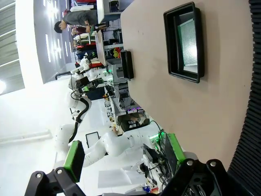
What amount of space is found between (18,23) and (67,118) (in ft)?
11.158

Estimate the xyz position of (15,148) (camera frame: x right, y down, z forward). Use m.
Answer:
(-3.959, 1.704, 3.781)

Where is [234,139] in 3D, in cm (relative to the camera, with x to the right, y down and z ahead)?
(22.9, 8.8, 25.8)

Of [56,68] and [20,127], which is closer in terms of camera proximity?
[20,127]

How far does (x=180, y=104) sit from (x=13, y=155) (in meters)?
5.337

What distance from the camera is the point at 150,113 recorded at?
2.458 ft

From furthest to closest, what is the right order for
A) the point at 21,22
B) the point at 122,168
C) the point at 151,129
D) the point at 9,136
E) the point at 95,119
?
the point at 9,136
the point at 21,22
the point at 95,119
the point at 122,168
the point at 151,129

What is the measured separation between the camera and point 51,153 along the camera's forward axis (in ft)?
12.361

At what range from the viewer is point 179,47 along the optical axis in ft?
1.295

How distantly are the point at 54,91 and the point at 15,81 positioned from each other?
141.6 cm

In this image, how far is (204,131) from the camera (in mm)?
363

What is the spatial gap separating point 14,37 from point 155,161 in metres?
4.836

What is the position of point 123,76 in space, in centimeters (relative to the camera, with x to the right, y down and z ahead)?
(-12.7, -38.0, 260.0)

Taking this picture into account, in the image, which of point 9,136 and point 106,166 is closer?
point 106,166

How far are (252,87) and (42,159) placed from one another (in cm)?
465.2

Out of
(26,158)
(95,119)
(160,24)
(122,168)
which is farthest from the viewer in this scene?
(26,158)

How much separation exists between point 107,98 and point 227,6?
2765mm

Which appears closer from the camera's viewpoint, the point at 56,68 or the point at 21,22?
the point at 21,22

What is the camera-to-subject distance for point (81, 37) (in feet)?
11.551

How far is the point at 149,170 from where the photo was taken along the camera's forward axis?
1193 mm

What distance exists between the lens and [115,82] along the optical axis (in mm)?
2533

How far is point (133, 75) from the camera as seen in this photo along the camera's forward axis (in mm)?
890

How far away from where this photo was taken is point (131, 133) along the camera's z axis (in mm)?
1006
